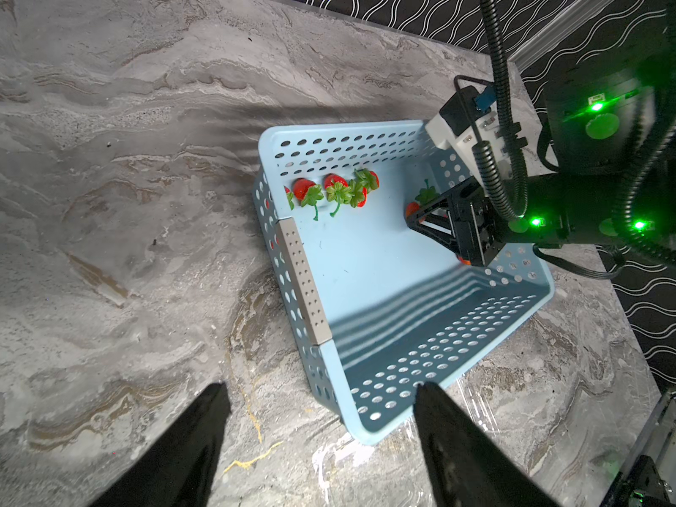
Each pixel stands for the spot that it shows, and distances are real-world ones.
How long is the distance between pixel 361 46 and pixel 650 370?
2.587 feet

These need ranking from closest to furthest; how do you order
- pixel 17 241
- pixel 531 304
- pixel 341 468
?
1. pixel 17 241
2. pixel 341 468
3. pixel 531 304

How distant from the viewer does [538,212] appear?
25.6 cm

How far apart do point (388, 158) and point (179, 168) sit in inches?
8.83

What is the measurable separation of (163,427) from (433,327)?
26.1cm

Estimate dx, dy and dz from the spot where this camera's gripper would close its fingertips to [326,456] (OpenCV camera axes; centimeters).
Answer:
(-0.6, 11.5, 15.2)

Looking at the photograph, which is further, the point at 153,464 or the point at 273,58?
the point at 273,58

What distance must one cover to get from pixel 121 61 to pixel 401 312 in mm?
355

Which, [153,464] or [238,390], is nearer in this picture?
[153,464]

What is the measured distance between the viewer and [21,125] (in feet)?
0.635

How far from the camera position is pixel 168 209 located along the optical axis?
23.0cm

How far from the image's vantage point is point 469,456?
0.074 m

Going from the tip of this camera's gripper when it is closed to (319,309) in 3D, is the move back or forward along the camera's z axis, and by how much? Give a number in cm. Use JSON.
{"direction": "forward", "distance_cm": 9.8}

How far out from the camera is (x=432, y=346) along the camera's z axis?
286 millimetres

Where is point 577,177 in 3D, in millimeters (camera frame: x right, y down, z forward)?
(188, -57, 230)

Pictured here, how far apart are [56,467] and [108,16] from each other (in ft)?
1.094

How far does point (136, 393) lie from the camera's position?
19.5 cm

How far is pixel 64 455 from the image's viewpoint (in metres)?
0.171

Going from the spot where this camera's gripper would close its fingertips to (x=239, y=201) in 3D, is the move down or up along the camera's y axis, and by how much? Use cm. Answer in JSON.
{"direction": "up", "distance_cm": 9.3}

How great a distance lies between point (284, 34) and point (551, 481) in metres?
0.618

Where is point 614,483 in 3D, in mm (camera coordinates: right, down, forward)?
(397, 309, 442)

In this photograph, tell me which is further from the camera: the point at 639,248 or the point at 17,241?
the point at 639,248

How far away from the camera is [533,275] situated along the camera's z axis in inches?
13.48

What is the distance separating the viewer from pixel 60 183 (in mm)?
198

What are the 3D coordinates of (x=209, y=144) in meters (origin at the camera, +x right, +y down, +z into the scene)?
(-0.122, -0.097, 0.260)

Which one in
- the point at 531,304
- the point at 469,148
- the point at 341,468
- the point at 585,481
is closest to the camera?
the point at 341,468

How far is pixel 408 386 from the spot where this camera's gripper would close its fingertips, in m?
0.157
